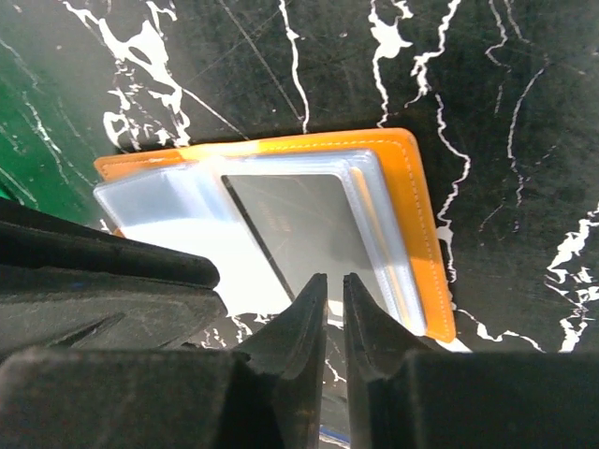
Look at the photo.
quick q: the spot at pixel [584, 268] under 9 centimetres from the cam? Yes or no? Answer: No
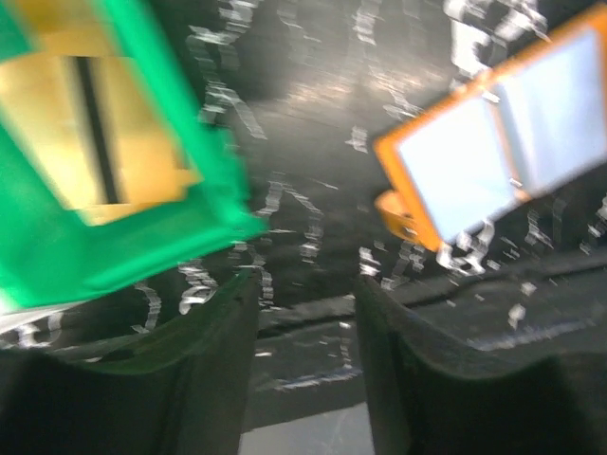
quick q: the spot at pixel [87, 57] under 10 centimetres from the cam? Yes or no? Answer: No
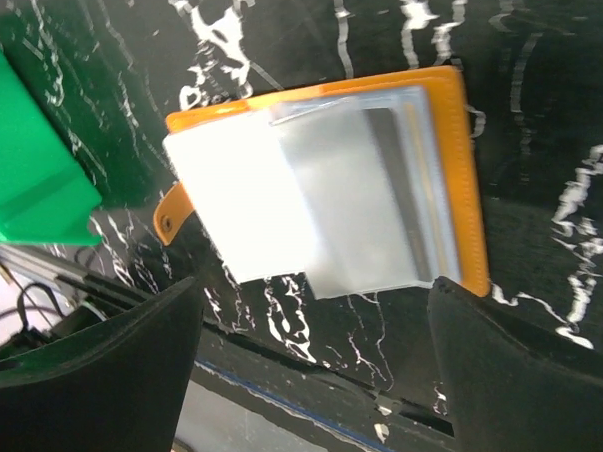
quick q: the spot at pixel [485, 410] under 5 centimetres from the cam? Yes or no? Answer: No
